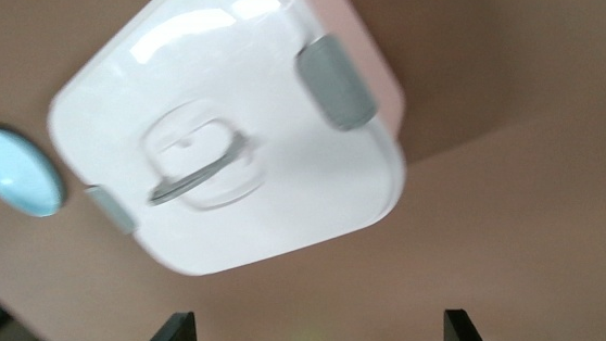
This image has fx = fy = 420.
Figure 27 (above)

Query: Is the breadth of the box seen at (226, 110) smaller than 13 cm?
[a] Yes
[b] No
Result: b
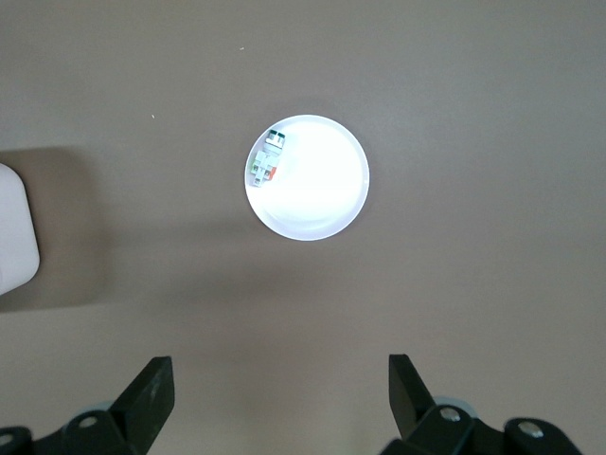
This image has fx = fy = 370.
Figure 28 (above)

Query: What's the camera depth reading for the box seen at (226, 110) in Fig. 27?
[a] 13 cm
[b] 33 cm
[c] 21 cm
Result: b
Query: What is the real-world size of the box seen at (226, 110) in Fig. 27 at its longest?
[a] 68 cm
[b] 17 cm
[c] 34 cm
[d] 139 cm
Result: c
